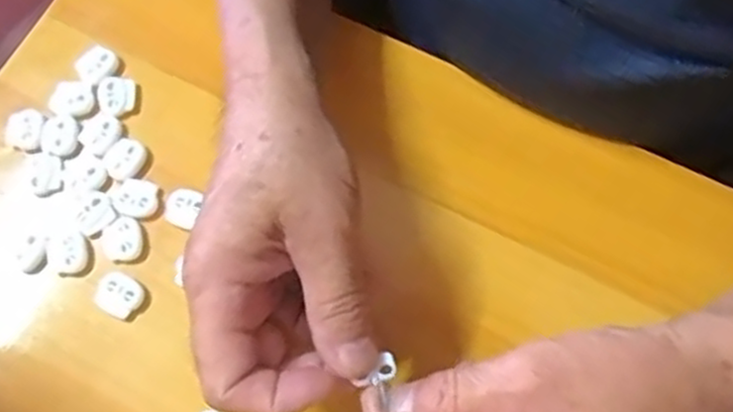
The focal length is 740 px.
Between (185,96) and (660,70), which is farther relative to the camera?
(185,96)

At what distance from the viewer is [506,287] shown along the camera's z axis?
359 mm

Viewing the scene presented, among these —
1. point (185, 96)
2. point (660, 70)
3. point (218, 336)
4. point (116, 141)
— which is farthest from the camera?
point (185, 96)

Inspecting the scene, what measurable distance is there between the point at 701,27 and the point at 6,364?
0.344 metres

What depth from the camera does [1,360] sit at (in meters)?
0.347

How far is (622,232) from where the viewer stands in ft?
1.184

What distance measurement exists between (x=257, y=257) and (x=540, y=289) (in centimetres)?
15.0

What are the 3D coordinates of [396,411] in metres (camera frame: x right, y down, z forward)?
(0.011, 0.077, 0.278)

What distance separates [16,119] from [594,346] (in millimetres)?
307

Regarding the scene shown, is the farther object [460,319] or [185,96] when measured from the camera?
[185,96]

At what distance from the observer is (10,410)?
339mm

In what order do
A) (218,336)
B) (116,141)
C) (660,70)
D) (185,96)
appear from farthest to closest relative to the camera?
(185,96) → (116,141) → (660,70) → (218,336)

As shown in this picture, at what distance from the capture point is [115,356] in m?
0.354

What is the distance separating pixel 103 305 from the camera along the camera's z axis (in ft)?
1.168

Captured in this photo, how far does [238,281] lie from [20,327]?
0.476ft

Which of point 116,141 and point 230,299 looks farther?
point 116,141

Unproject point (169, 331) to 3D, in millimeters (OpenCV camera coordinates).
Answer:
(-95, 60, 358)

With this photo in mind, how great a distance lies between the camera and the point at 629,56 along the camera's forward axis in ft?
1.078

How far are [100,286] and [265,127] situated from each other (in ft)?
0.443

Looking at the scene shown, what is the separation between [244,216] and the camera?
0.278 meters

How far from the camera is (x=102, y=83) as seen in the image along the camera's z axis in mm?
395

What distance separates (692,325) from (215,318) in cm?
17.2

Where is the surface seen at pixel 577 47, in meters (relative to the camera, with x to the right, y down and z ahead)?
(0.097, -0.073, 0.340)
